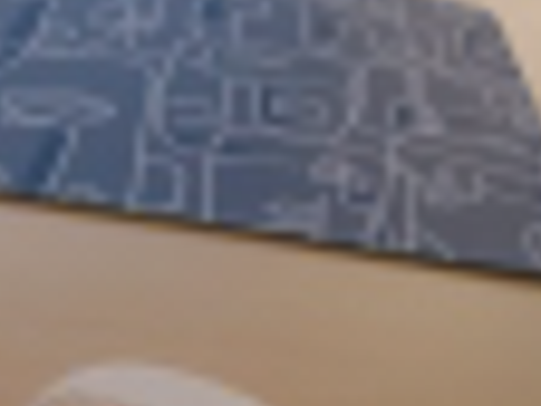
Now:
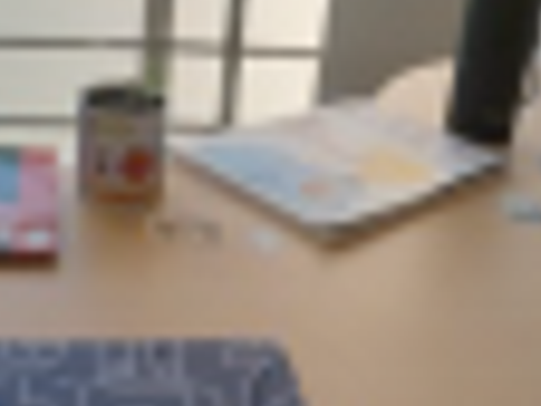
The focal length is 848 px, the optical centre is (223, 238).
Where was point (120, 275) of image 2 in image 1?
out of view
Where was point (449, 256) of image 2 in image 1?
out of view
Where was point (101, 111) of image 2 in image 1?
out of view
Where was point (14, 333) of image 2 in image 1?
out of view
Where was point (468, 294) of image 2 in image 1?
out of view
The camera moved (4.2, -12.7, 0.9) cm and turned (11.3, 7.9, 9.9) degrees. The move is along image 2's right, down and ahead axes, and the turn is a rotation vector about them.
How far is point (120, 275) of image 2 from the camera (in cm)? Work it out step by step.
Match in image 1: out of view, so can't triangulate
Estimated depth ≈ 59.1 cm
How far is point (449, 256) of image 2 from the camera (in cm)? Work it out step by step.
Match in image 1: out of view, so can't triangulate
Estimated depth ≈ 66.2 cm
